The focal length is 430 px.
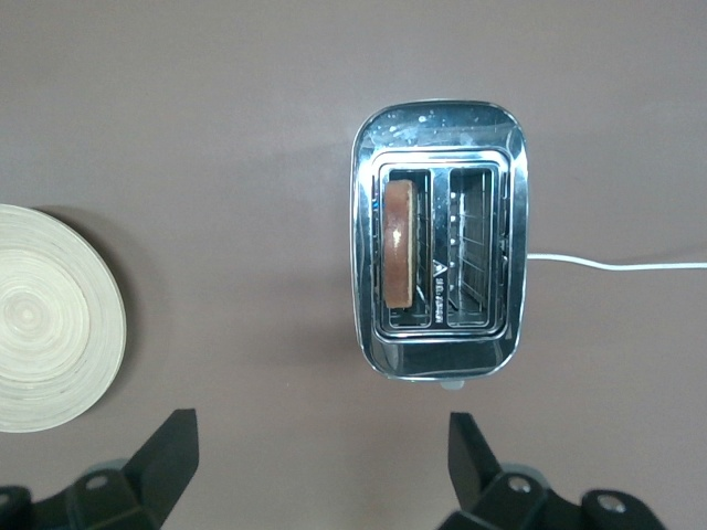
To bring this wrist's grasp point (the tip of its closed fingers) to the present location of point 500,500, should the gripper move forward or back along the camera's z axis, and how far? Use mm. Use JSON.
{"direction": "back", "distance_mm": 64}

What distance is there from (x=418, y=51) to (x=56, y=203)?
1.657 ft

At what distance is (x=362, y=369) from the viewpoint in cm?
58.3

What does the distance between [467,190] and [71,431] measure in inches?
25.03

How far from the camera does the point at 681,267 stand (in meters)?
0.551

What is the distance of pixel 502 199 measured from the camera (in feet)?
1.204

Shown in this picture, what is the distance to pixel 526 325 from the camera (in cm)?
56.9

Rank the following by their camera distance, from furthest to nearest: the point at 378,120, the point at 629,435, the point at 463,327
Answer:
the point at 629,435 > the point at 463,327 > the point at 378,120

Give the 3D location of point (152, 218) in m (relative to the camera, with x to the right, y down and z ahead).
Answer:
(-0.267, -0.064, 0.558)

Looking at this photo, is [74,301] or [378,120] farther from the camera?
[74,301]

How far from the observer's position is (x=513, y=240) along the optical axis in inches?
14.56

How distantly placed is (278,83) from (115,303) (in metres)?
0.347

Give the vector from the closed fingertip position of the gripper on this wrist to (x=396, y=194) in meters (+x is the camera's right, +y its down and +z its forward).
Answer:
(0.042, -0.116, 0.168)

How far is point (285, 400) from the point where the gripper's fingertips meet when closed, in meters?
0.455

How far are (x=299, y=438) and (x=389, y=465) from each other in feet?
0.435

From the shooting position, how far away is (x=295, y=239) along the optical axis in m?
0.558

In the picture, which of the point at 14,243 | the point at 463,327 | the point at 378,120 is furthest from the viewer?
the point at 14,243

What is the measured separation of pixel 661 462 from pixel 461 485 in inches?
25.39

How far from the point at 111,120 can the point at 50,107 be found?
7.9 cm

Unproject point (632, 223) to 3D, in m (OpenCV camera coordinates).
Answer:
(0.355, -0.056, 0.545)

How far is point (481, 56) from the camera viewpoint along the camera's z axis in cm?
51.9

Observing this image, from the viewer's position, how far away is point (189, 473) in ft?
0.479

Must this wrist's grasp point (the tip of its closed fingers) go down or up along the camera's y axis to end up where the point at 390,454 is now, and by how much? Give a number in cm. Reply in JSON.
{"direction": "down", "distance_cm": 20.5}

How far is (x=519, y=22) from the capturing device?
1.680 feet

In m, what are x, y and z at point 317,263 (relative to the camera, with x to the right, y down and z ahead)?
(-0.051, -0.004, 0.562)

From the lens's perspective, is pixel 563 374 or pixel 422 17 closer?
pixel 422 17

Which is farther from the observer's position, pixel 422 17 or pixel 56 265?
pixel 56 265
